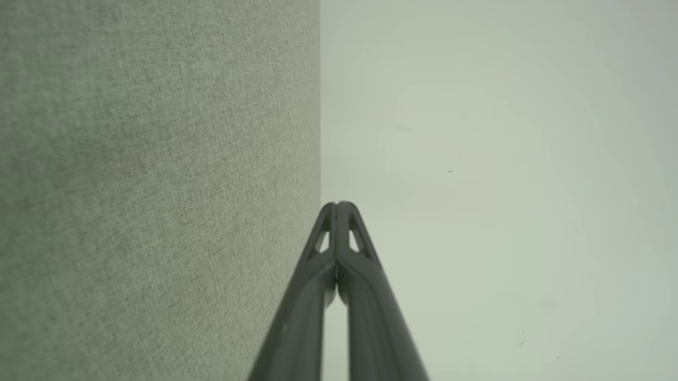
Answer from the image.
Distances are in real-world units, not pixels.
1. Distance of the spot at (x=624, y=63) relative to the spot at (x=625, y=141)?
Around 3.4 inches, point to point.
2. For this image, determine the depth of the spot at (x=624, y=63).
Close to 13.1 inches.
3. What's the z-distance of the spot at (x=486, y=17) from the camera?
About 13.5 inches.
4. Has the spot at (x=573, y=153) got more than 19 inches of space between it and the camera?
no
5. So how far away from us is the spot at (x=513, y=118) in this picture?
The camera is 14.2 inches from the spot at (x=513, y=118).
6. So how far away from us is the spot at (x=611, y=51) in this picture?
Looks like 13.1 inches.
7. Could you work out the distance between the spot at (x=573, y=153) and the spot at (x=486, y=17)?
Roughly 7.2 inches.
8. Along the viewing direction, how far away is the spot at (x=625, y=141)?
It's roughly 13.7 inches from the lens.
